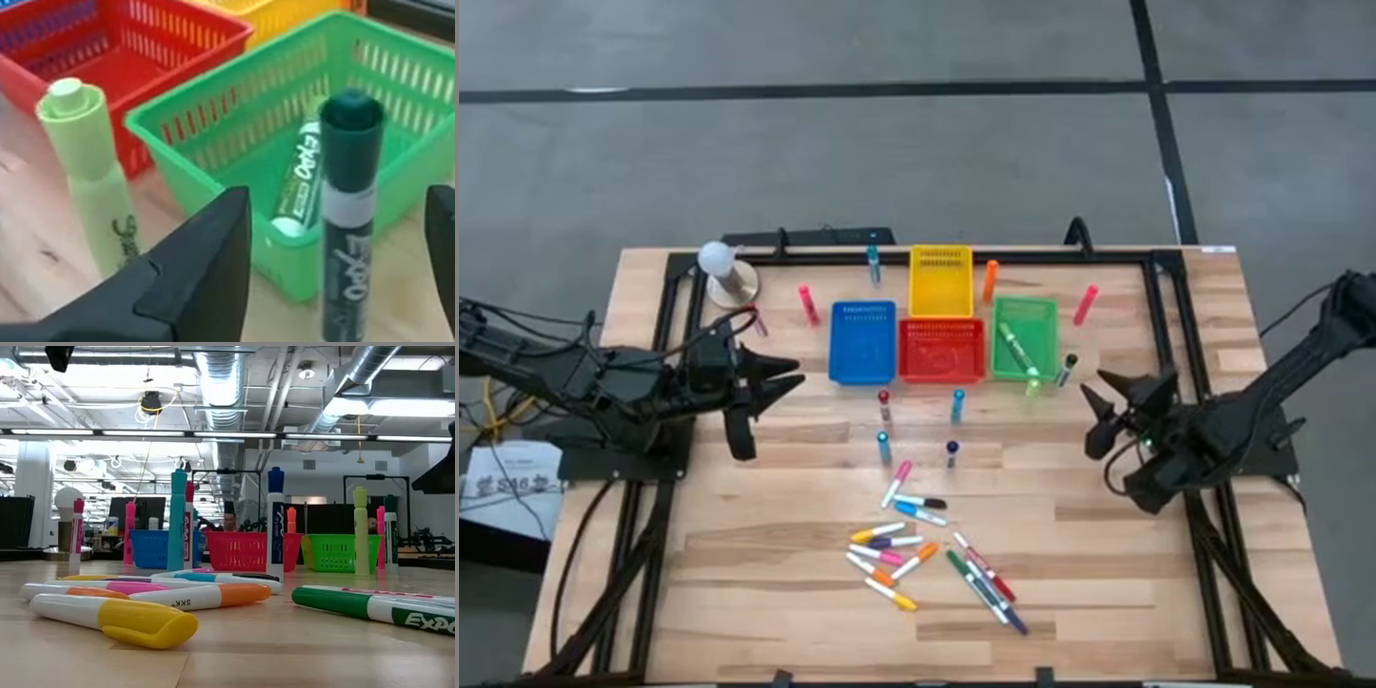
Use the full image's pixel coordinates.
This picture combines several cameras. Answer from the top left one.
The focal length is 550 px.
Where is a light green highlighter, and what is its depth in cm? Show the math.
Pixel: (92, 178)
Edge pixels: (67, 184), (120, 164)
Span in the image = √((120 − 67)² + (184 − 164)²) = 57 px
Real span ≈ 1.6 cm
Distance from the camera = focal length × real span / span in the image = 550 × 1.6 / 57 = 15.4 cm
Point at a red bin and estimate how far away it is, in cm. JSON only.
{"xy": [108, 31], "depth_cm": 40.5}
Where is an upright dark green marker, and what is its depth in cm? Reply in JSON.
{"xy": [346, 224], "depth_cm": 16.3}
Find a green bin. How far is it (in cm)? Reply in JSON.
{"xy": [421, 98], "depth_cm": 30.4}
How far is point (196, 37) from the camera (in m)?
0.351
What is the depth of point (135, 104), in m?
0.263
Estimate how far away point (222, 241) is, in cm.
8.0
